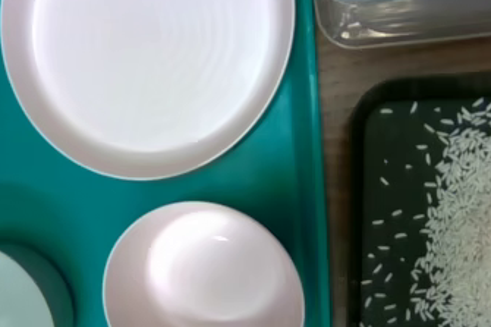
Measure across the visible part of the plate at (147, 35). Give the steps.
Actual size ≈ 17.8 cm
Edges: (6, 67), (285, 67)
Apparent size = 285 − 6 = 279 px
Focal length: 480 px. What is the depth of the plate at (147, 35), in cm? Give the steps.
Depth = focal length × actual size ÷ apparent size = 480 × 17.8 ÷ 279 = 30.6 cm
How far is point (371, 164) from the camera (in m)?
0.281
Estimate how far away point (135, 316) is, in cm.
30.8
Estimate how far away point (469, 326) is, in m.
0.281
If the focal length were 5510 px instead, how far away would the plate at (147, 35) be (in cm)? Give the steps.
Depth = focal length × actual size ÷ apparent size = 5510 × 17.8 ÷ 279 = 351.5 cm
